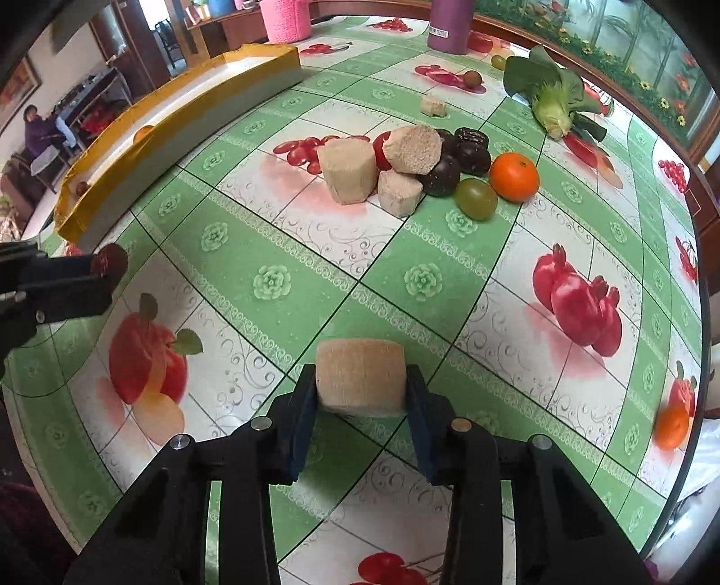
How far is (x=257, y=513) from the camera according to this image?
0.045 meters

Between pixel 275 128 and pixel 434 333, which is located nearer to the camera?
pixel 434 333

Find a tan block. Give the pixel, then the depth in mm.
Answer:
(360, 376), 98 mm

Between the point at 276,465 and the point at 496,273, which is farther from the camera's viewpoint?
the point at 496,273

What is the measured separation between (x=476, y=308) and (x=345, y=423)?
88mm

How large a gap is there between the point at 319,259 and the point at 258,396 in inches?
3.08

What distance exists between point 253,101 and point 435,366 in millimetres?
273

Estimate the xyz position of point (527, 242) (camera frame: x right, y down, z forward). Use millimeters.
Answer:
(108, -37, 149)

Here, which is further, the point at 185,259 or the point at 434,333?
the point at 185,259

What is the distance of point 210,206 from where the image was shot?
168 millimetres

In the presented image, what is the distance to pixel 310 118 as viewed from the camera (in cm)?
19.7

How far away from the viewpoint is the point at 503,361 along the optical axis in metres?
0.126

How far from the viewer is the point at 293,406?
8.7 centimetres

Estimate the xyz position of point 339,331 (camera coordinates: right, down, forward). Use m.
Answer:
(-0.009, 0.015, 0.135)

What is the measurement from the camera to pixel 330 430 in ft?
0.386

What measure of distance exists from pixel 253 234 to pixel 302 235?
0.032m

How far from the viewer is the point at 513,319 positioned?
13.3 cm

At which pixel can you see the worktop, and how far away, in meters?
(279,234), 0.156 meters

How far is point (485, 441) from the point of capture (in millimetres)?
67
